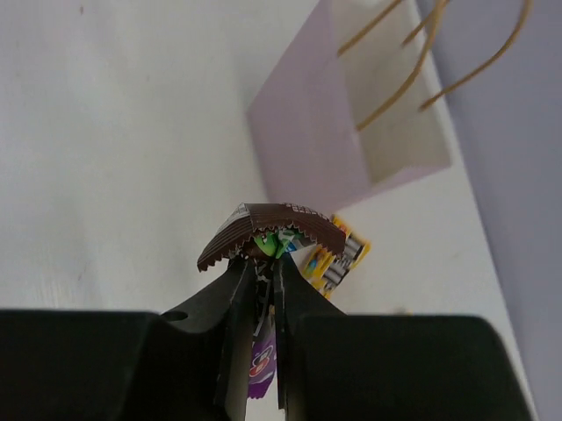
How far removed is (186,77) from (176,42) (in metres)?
0.048

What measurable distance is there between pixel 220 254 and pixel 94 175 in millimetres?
309

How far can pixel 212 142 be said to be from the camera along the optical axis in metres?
0.416

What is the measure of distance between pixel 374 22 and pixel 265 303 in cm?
25.2

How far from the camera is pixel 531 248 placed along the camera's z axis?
1.537 feet

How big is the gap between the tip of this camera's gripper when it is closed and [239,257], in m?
0.024

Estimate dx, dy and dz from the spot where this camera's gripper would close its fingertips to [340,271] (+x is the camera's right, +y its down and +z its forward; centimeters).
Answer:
(7.7, 5.0, 26.1)

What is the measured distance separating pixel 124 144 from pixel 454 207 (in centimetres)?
45.8

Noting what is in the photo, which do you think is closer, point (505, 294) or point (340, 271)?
point (340, 271)

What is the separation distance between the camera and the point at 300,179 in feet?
1.074

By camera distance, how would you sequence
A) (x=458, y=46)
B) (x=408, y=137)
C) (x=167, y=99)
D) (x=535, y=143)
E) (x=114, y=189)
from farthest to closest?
(x=458, y=46) → (x=535, y=143) → (x=167, y=99) → (x=114, y=189) → (x=408, y=137)

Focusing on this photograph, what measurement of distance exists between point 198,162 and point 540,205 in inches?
17.44

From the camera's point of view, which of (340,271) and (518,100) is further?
(518,100)

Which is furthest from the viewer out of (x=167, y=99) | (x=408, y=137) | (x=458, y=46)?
(x=458, y=46)

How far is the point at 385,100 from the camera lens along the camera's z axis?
1.005 ft

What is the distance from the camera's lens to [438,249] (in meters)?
0.489

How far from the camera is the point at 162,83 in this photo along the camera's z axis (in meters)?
0.410

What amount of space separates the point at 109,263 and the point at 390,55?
0.339 meters

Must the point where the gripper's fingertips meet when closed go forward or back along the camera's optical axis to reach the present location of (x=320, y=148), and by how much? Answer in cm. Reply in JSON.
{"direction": "forward", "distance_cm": 13.0}

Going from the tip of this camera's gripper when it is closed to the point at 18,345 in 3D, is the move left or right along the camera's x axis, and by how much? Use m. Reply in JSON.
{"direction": "left", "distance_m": 0.018}

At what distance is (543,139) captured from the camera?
0.431 metres

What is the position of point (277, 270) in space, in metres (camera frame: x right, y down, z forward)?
(-0.001, 0.018, 0.116)

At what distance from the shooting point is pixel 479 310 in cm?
49.4

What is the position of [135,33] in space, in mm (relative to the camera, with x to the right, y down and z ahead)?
(-175, -219, 410)

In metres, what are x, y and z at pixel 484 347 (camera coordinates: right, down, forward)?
(0.019, 0.012, 0.031)

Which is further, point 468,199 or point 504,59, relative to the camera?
point 468,199

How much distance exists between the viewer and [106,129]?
38.3 cm
